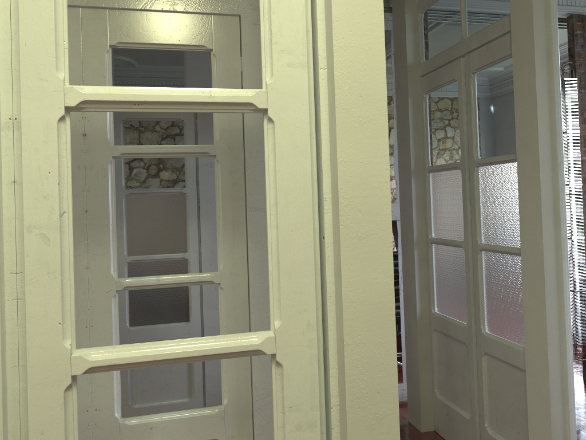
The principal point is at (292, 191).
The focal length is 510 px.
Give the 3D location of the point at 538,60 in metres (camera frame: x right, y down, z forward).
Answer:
(1.00, -0.53, 2.06)

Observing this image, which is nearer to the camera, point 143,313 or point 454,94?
point 454,94

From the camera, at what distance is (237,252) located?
1.74m

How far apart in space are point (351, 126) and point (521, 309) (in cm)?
183

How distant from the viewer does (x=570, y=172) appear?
12.4ft

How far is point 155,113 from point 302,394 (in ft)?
8.39

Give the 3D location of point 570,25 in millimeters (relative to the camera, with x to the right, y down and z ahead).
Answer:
(2119, -1266, 3865)

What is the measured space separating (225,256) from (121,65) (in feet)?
6.26

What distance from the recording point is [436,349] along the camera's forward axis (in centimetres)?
308

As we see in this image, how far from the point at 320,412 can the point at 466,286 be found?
78.2 inches

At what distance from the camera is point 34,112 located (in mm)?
816

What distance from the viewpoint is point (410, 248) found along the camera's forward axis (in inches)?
124

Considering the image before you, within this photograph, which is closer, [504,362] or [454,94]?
[504,362]

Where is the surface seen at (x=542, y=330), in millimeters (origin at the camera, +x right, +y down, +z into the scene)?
(1013, 562, 2055)

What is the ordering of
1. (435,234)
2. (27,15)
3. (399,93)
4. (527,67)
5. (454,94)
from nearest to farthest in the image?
(27,15)
(527,67)
(454,94)
(435,234)
(399,93)

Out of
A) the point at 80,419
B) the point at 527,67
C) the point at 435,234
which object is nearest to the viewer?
the point at 80,419

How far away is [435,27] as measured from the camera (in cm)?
298

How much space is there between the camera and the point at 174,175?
125 inches

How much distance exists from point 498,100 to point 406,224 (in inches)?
41.0

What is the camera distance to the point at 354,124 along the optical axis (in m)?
0.91

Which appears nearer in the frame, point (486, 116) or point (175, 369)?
point (486, 116)

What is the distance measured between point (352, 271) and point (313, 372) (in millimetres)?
199

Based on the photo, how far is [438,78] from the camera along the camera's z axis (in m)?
2.94
